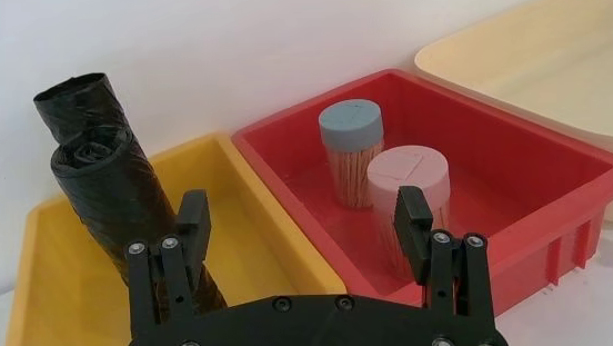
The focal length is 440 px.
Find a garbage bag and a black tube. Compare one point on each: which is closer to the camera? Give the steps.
Garbage bag: at (112, 195), depth: about 20.7 cm
Black tube: at (73, 106), depth: about 28.0 cm
Depths: 20.7 < 28.0
Answer: garbage bag
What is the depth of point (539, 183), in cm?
31.9
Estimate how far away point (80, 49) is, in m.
0.340
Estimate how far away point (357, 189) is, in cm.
37.6
